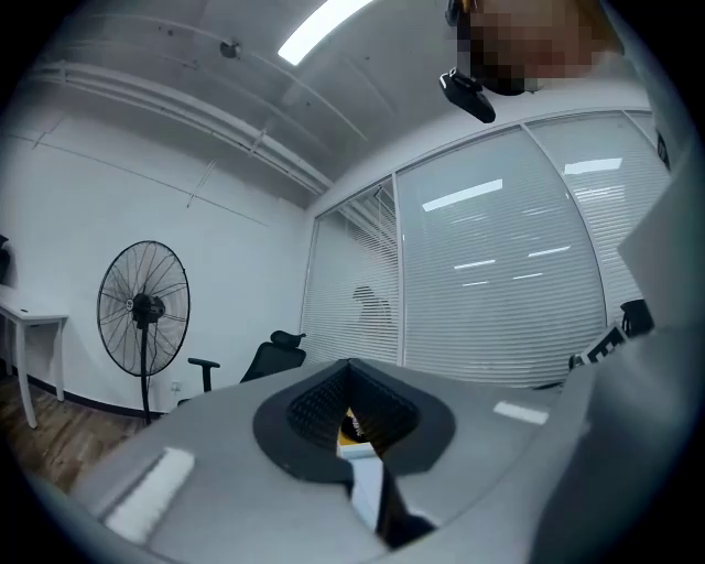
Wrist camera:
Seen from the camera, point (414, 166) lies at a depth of 46 inches.
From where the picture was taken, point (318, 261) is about 69 inches away.
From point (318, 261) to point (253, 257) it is 27 inches.
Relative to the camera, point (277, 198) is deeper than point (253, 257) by 13 inches.
